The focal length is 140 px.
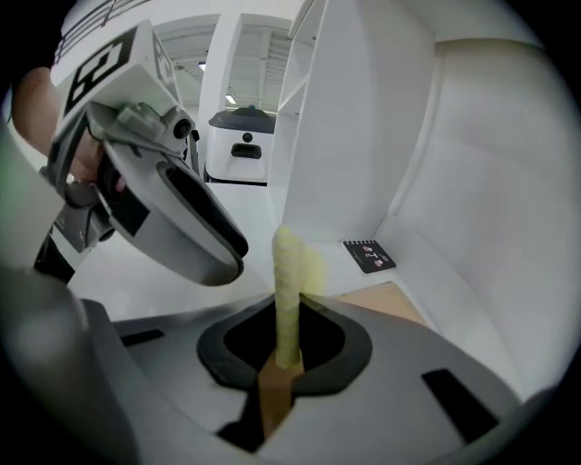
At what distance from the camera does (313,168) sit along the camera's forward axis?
18.1 centimetres

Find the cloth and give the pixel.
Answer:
(314, 271)

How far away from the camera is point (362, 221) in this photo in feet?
0.86

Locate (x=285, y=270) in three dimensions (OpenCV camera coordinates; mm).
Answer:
(-4, 29, 92)

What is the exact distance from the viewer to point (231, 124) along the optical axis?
0.60m

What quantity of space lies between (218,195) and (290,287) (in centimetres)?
36.7

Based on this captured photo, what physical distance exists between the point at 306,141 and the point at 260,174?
2.276 ft

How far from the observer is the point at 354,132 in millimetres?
158

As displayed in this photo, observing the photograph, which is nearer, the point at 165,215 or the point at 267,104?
the point at 165,215

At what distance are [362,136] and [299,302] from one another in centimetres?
22.2

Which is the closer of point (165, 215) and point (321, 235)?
point (165, 215)

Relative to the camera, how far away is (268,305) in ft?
0.27

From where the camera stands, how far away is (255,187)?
0.46 m

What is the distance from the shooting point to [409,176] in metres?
0.22

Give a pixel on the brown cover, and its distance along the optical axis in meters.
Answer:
[386, 304], 0.121 meters

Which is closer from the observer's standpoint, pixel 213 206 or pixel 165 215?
pixel 165 215

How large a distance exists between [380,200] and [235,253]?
10.89 inches

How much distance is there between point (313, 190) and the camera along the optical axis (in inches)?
7.92

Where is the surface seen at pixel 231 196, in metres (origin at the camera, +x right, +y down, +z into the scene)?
(-0.172, -0.091, 0.369)
